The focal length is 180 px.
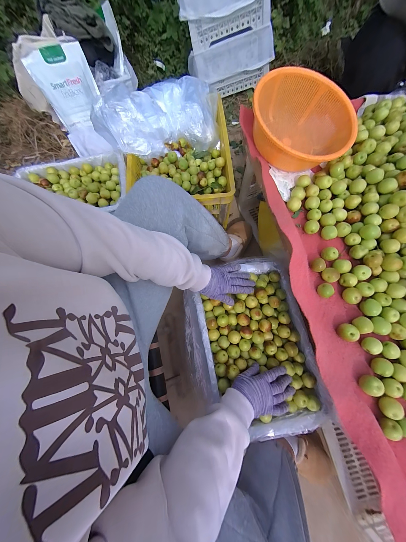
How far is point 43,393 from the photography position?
0.15 metres

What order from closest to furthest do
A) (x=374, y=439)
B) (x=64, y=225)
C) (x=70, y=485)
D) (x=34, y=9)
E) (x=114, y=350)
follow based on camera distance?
(x=70, y=485), (x=64, y=225), (x=114, y=350), (x=374, y=439), (x=34, y=9)

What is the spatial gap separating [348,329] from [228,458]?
0.32 meters

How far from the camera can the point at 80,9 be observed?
0.85 meters

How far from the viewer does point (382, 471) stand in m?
0.28

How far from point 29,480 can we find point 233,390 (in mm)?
358

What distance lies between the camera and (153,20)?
1170mm

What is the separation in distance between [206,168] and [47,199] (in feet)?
1.97

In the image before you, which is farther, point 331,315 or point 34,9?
point 34,9

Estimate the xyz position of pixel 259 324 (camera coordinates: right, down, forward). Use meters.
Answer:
(0.159, 0.150, 0.515)

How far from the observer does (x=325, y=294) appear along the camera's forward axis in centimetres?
40.5

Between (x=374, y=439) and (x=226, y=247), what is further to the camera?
(x=226, y=247)

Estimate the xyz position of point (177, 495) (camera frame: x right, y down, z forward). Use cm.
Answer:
(-3.3, 29.6, 24.3)

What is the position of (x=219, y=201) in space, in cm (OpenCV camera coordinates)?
(5.6, -23.6, 62.6)

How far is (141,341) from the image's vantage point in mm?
397

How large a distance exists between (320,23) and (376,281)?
6.996 feet

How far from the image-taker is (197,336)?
0.57 meters

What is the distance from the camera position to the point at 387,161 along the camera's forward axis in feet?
1.54

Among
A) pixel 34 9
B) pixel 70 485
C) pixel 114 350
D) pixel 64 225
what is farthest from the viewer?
pixel 34 9

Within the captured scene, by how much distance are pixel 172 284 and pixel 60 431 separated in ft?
0.92

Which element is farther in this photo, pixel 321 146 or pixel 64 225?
pixel 321 146

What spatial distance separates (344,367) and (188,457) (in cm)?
32.7

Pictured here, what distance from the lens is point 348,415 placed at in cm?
31.7
